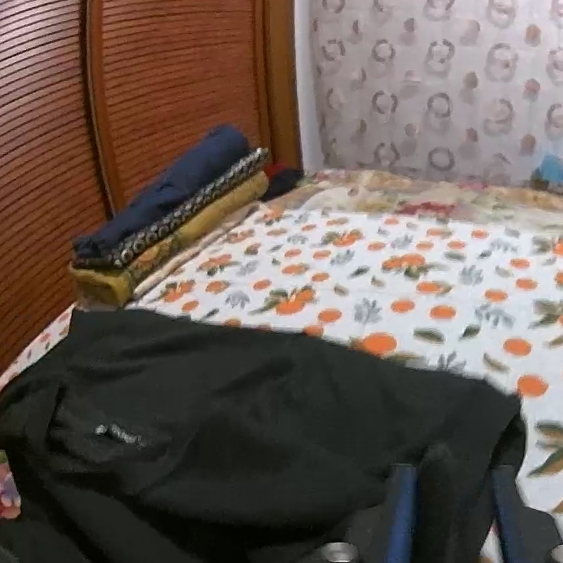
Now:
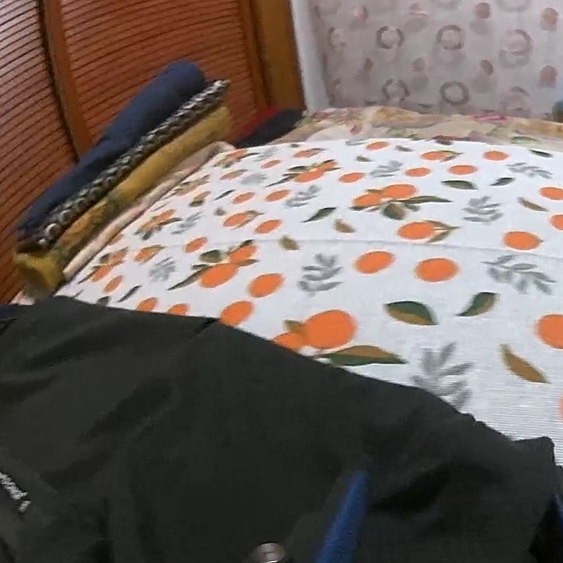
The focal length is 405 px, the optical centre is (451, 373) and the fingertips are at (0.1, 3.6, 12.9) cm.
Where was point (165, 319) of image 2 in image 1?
[257, 332]
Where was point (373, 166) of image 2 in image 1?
[391, 239]
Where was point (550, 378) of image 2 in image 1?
[511, 369]
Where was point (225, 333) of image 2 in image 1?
[314, 340]
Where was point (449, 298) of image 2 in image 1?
[452, 328]
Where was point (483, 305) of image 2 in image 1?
[473, 332]
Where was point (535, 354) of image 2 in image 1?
[503, 358]
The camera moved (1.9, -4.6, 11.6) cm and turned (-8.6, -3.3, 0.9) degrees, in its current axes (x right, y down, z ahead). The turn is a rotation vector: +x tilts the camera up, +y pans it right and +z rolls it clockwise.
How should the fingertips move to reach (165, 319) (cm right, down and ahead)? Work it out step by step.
Same point in image 1: (257, 332)
Lens distortion: too large to triangulate
Depth by eye: about 17.2 cm
Right of the camera: about -15.0 cm
Down from the camera: about -2.8 cm
Offset = (right, down, depth) - fingertips = (-15.0, -2.8, 17.2) - (0.1, 3.6, 12.9) = (-15.1, -6.4, 4.3) cm
Would the fingertips close on that exact spot? no
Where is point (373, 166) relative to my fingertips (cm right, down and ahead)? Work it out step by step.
Same point in image 1: (391, 239)
Lens distortion: too large to triangulate
Depth by eye: about 29.3 cm
Right of the camera: about -6.3 cm
Down from the camera: about -16.7 cm
Offset = (right, down, depth) - fingertips = (-6.3, -16.7, 29.3) - (0.1, 3.6, 12.9) = (-6.4, -20.3, 16.4) cm
Would the fingertips close on that exact spot? no
